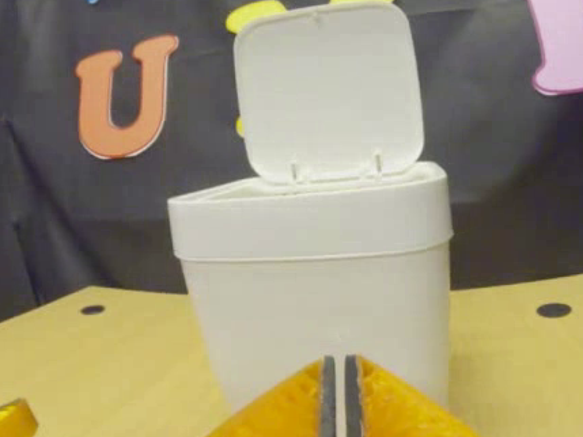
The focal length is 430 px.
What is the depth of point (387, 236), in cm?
25.7
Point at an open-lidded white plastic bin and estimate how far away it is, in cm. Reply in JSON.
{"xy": [306, 243], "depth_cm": 26.2}
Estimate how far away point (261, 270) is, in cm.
26.9
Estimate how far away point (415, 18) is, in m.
0.765
